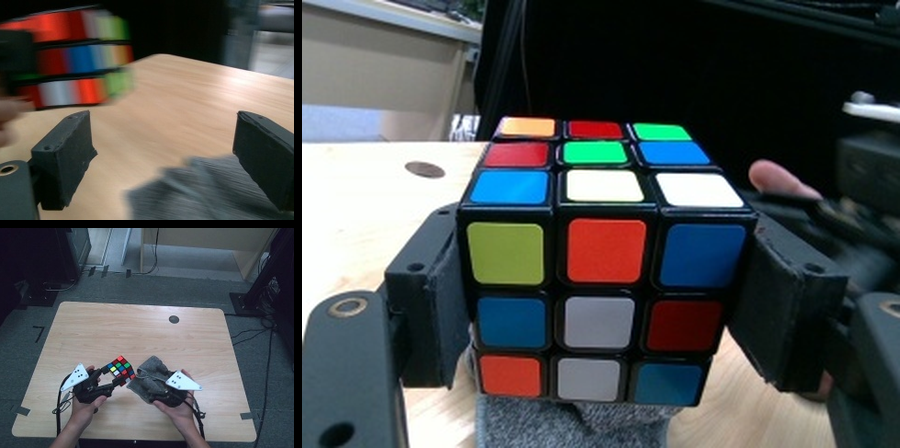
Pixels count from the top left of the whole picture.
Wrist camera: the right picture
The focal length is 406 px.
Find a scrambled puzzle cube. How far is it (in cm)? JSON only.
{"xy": [605, 271], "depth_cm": 8.6}
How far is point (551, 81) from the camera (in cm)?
144.6
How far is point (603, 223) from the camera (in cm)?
8.1
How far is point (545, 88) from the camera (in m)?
1.483
